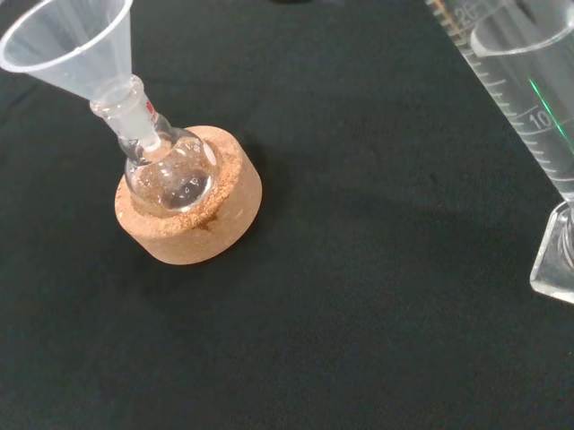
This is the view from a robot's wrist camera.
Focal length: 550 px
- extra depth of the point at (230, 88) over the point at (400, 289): 13.7 centimeters
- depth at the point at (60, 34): 25.3 centimeters
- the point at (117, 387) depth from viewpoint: 27.6 centimeters
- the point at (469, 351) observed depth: 22.8 centimeters
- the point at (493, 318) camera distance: 23.2 centimeters
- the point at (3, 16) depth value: 61.6 centimeters
